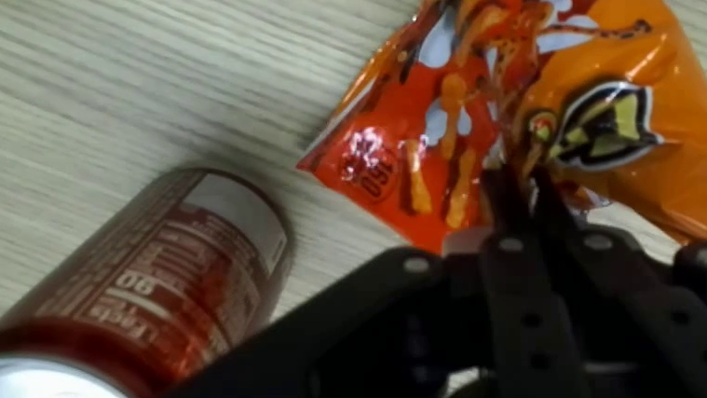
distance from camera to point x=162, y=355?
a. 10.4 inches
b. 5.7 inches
b. 5.7 inches
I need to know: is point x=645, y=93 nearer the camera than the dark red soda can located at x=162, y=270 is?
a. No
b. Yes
b. Yes
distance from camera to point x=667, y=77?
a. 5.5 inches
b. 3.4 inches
a. 5.5 inches
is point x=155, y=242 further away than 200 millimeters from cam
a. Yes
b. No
b. No
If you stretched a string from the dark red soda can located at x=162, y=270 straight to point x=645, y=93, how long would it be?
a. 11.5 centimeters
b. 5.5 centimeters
a. 11.5 centimeters
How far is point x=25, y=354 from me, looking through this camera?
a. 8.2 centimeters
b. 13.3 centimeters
b. 13.3 centimeters
